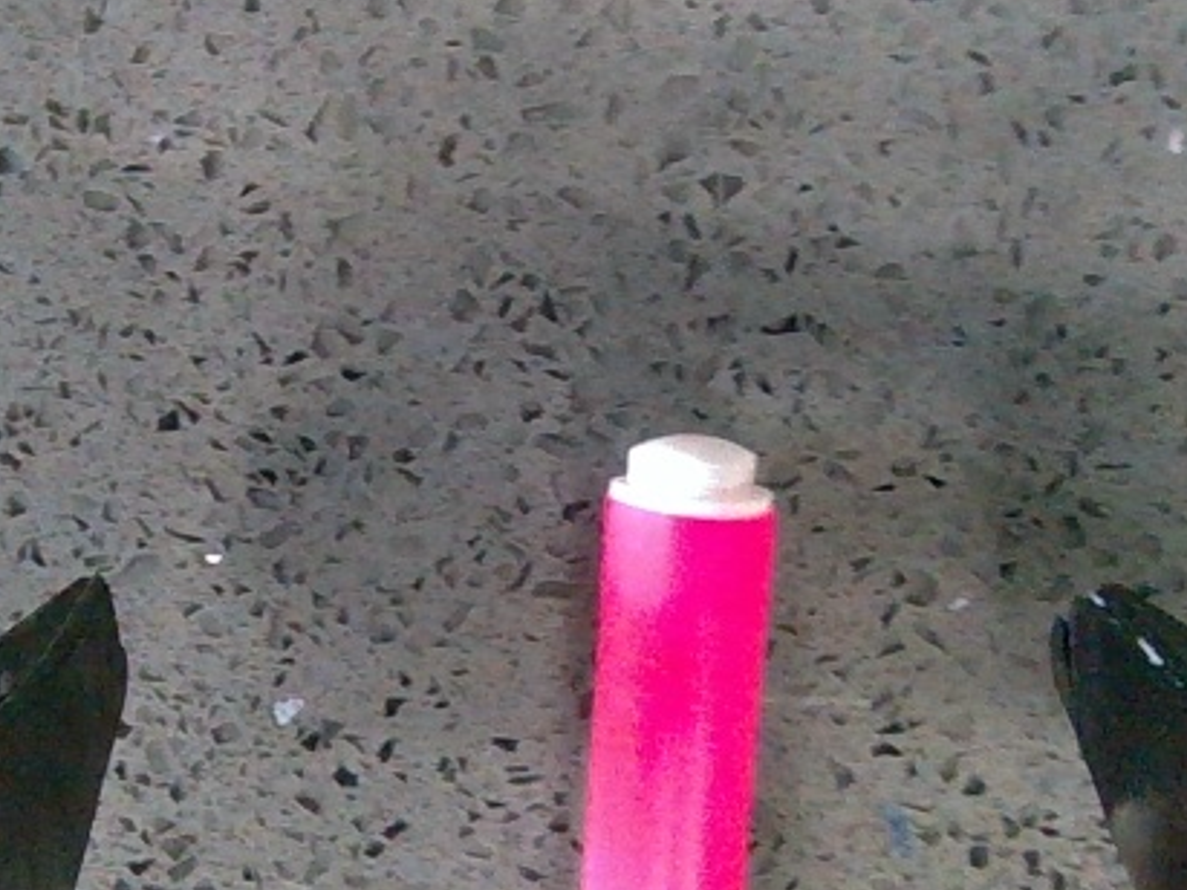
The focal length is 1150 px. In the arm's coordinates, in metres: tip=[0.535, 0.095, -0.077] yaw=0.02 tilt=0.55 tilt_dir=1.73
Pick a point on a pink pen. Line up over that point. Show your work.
Pink pen: at (677, 752)
Going straight down, the gripper lands at: (568, 592)
Offset right in the picture ≈ 0.010 m
Offset up in the picture ≈ -0.012 m
Picture right, in the arm's axes = (cos(yaw), sin(yaw)) = (cos(0.02), sin(0.02)) = (1.000, 0.020)
Picture up, in the arm's axes = (-sin(yaw), cos(yaw)) = (-0.020, 1.000)
Move = offset right × picture right + offset up × picture up = 0.010 × (1.000, 0.020) + (-0.012) × (-0.020, 1.000) = (0.010, -0.012) m
Goal = tip + move = (0.535, 0.095) + (0.010, -0.012) = (0.545, 0.083) m
Distance to move = √(0.010² + (-0.012)²) = 0.016 m
Already lined up (within 0.02 m)? 0.016 < 0.02, so yes
